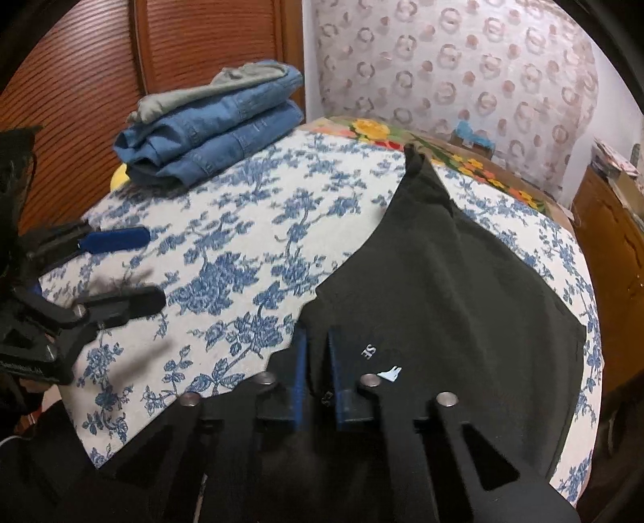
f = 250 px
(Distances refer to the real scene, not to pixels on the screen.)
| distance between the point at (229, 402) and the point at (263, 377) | 1.6 cm |
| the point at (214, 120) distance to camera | 25.6 cm |
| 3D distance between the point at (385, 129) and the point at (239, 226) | 123.0 cm |
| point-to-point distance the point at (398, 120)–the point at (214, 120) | 193.2 cm |
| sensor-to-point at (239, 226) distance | 21.8 cm |
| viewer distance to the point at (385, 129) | 113.5 cm |
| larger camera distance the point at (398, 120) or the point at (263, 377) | the point at (398, 120) |
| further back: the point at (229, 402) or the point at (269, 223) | the point at (269, 223) |
